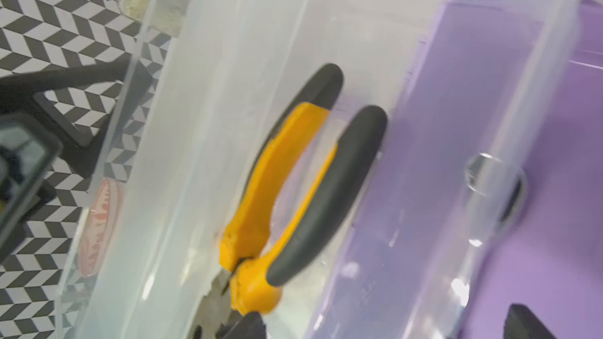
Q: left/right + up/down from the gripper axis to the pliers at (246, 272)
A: left by 1.8 inches, then down by 1.1 inches
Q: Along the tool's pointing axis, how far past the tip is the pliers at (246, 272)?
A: ~1.6 inches
